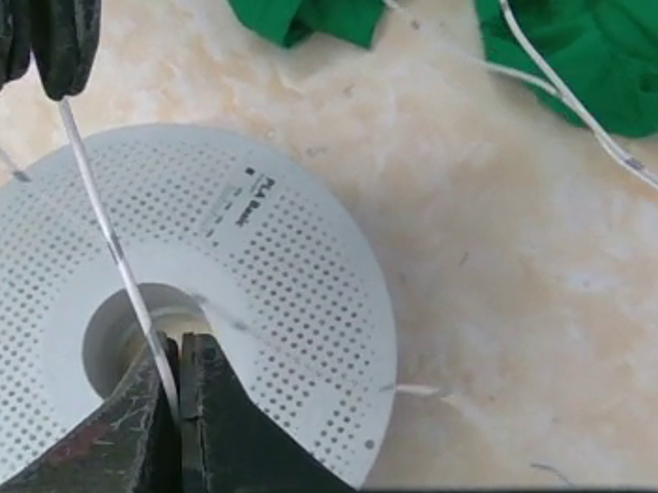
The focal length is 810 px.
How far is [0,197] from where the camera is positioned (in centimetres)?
34.3

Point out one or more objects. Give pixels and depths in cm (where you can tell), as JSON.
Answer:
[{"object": "pale-grey spool", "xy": [293, 289], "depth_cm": 33.2}, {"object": "hair-thin whitish cable", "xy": [105, 224]}]

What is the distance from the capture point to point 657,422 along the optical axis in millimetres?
383

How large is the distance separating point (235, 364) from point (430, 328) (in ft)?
0.36

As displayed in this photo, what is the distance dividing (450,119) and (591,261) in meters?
0.10

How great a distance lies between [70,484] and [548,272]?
0.35 metres

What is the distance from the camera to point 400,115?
42.7 cm

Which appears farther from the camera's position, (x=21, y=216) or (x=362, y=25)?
(x=362, y=25)

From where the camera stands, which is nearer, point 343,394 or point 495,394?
point 343,394

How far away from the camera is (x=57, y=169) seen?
346 millimetres

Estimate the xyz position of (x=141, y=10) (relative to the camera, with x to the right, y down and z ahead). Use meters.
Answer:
(-0.106, -0.134, 0.447)

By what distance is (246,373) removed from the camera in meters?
0.32

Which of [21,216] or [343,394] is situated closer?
[343,394]

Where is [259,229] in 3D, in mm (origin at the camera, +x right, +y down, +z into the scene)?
(-30, -7, 339)

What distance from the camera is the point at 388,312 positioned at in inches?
12.97

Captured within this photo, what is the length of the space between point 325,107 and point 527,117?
102 mm

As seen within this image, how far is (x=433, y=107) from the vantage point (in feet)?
1.41

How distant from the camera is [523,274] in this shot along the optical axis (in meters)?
0.40
